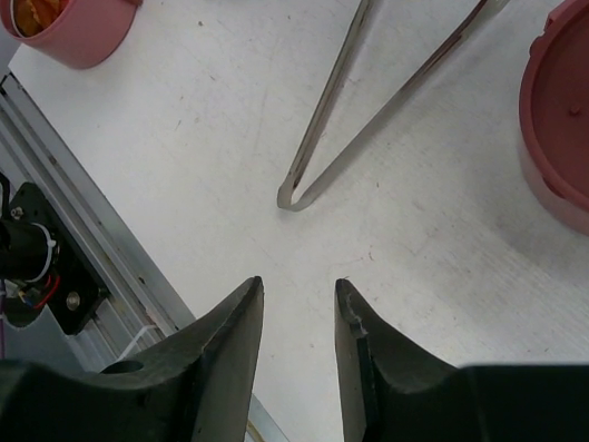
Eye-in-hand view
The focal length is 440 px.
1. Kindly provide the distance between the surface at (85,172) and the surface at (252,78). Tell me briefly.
243 mm or so.
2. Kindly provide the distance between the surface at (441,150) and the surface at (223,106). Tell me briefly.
217 mm or so.
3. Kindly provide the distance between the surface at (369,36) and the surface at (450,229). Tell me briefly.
181 mm or so.
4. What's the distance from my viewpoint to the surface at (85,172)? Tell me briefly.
About 527 mm.
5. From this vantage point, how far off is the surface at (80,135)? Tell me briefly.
I'd say 525 mm.
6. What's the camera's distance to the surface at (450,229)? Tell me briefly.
Roughly 317 mm.
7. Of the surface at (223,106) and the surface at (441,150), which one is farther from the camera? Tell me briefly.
I think the surface at (223,106).
